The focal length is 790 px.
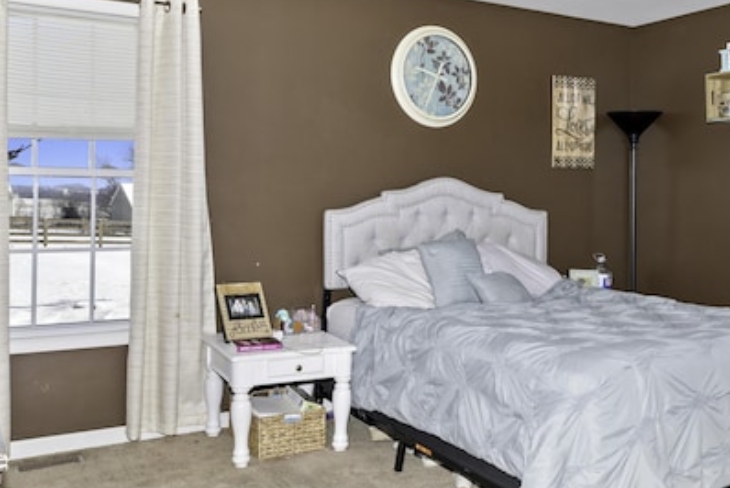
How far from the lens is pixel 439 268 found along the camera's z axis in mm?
4341

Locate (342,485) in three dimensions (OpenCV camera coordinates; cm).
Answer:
(-10, 109, 368)

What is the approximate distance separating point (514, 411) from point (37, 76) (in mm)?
2905

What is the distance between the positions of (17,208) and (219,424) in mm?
1708

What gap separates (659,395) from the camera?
2.80 meters

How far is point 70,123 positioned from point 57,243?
2.10m

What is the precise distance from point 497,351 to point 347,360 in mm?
1159

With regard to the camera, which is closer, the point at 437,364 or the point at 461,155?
the point at 437,364

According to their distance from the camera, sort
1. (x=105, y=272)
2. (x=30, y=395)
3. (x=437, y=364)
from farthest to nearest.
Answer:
(x=105, y=272) → (x=30, y=395) → (x=437, y=364)

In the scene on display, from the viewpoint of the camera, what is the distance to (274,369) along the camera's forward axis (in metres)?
3.97

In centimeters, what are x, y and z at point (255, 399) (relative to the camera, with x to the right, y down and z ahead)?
(-57, 82, 433)

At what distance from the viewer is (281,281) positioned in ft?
15.5

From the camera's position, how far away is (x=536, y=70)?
551 centimetres

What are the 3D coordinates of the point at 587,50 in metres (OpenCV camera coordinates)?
(1.66, -1.44, 5.73)

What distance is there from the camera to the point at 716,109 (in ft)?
16.5

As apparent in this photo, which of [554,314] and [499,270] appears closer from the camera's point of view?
[554,314]

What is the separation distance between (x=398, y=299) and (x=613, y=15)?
2.87 m

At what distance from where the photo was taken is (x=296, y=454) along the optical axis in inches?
161

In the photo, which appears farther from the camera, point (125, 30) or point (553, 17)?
point (553, 17)

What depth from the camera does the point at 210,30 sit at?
445 centimetres

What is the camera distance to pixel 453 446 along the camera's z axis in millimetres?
3296

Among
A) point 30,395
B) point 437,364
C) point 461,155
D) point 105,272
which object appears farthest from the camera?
point 105,272

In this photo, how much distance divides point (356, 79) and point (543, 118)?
1.51 m
